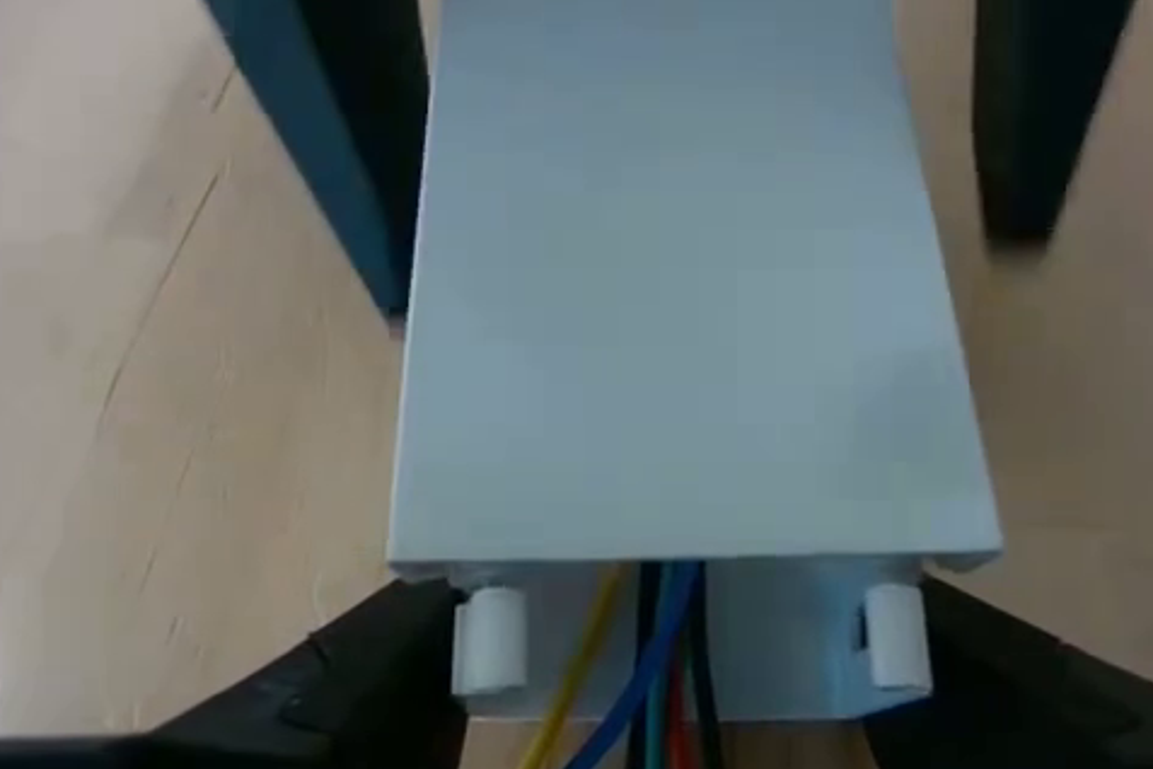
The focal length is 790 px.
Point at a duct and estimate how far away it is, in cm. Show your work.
Location: (682, 313)
Endpoints: (407, 359), (960, 359)
Apparent size = 960 − 407 = 553 px
Actual size ≈ 4.8 cm
Distance = focal length × actual size / apparent size = 790 × 4.8 / 553 = 6.9 cm
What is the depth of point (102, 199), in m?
0.15
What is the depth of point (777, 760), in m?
0.10
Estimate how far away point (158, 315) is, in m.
0.14
